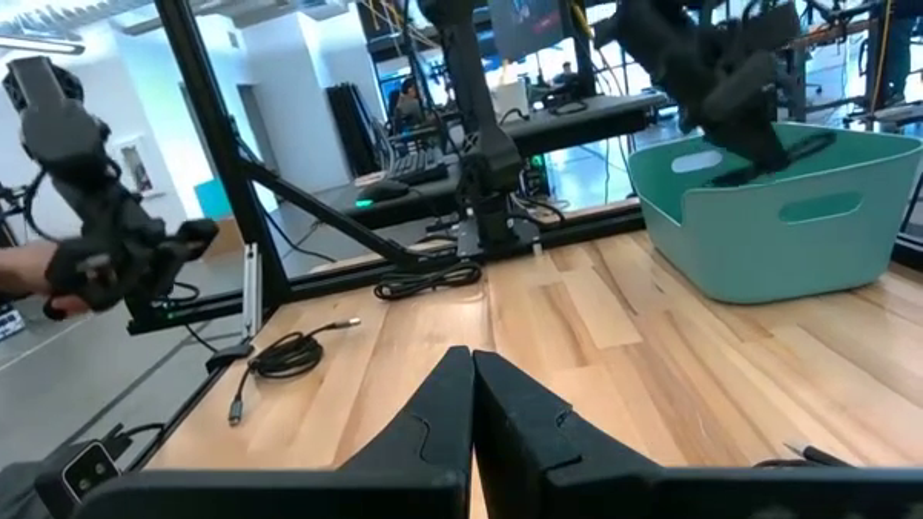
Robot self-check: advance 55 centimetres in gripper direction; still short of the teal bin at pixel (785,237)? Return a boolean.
false
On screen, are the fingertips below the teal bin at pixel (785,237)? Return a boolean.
true
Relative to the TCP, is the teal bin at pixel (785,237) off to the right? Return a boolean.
true
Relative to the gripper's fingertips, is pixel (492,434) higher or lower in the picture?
lower
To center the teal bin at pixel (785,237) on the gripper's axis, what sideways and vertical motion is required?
right 28.3 centimetres; down 5.5 centimetres
